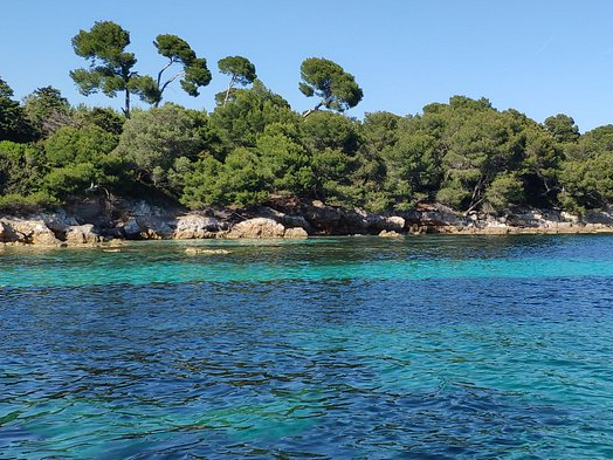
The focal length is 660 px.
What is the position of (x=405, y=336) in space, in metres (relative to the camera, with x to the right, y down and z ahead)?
(2.49, 2.65, 16.23)

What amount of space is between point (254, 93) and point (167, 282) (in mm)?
50141

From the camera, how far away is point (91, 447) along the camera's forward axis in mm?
8738

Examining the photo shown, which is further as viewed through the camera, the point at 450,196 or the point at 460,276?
the point at 450,196

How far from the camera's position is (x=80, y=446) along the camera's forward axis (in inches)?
346

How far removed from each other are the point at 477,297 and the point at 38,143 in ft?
153

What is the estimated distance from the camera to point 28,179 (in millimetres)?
53399

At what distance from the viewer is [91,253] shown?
43265 millimetres

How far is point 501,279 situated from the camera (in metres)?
29.2

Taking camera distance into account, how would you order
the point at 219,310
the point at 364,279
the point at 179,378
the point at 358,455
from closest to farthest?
the point at 358,455
the point at 179,378
the point at 219,310
the point at 364,279

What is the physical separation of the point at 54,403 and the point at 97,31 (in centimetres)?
6691

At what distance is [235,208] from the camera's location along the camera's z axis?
6380cm

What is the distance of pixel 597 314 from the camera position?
61.5 ft

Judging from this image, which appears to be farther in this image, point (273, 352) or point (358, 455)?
point (273, 352)

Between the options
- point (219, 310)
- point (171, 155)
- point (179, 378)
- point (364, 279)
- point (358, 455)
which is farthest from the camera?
point (171, 155)

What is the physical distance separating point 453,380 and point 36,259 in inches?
1275

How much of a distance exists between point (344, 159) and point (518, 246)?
22.9 m

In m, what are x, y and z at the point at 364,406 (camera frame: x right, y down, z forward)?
(0.91, 2.72, 10.13)

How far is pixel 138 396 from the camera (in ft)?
36.7

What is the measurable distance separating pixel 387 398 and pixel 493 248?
4000cm

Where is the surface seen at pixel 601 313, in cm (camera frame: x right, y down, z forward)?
(893, 253, 1894)

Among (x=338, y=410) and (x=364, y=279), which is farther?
(x=364, y=279)

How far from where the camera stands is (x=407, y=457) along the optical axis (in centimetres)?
792
